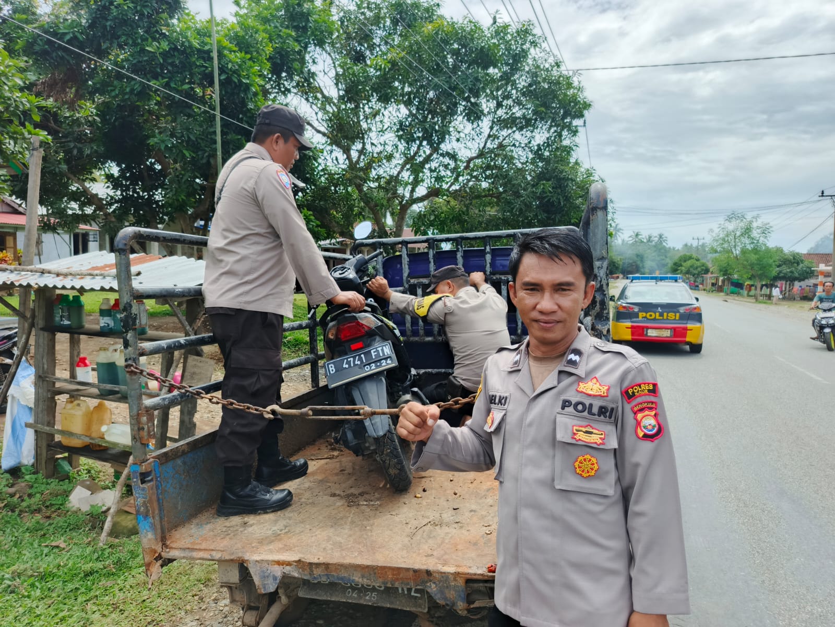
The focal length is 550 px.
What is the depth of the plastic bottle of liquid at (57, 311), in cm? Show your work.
Edges: (58, 293), (56, 326)
Real size ≈ 26.3 cm
Size in the image = √((58 - 56)² + (326 - 293)²) = 33 px
Depth = focal length × real size / size in the image = 550 × 26.3 / 33 = 438.3 cm
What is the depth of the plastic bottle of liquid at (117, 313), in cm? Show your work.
Edges: (115, 298), (118, 332)
Real size ≈ 26.3 cm
Size in the image = √((118 - 115)² + (332 - 298)²) = 34 px
Depth = focal length × real size / size in the image = 550 × 26.3 / 34 = 425.4 cm
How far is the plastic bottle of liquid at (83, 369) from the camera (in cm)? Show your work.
Edges: (83, 355), (84, 381)
Real size ≈ 21.8 cm
Size in the image = √((84 - 83)² + (381 - 355)²) = 26 px
Depth = focal length × real size / size in the image = 550 × 21.8 / 26 = 461.2 cm
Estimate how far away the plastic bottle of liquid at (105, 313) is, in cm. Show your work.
Edges: (104, 298), (106, 332)
Real size ≈ 26.2 cm
Size in the image = √((106 - 104)² + (332 - 298)²) = 34 px
Depth = focal length × real size / size in the image = 550 × 26.2 / 34 = 423.8 cm
